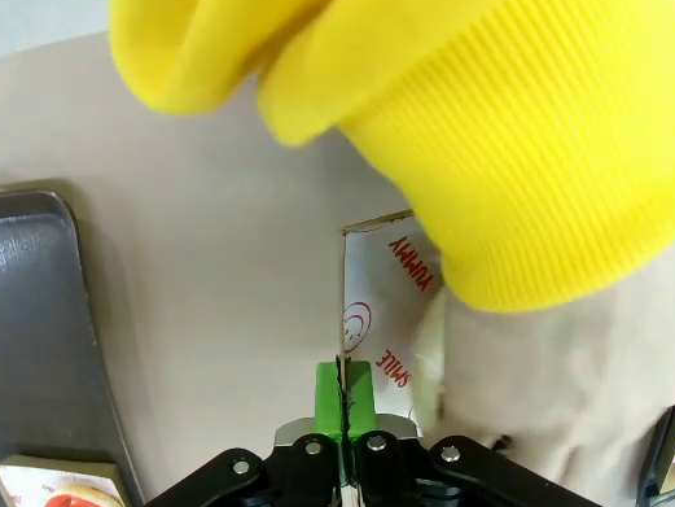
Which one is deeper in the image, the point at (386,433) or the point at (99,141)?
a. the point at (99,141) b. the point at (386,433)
a
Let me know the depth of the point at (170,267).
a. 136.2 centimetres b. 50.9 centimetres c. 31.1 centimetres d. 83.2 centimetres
c
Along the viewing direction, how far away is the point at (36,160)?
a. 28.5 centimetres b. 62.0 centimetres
a
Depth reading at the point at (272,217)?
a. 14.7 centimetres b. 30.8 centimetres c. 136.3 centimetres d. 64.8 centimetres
b
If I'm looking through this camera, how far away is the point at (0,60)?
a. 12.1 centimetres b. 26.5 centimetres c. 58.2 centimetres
b
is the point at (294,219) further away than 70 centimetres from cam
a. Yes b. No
b
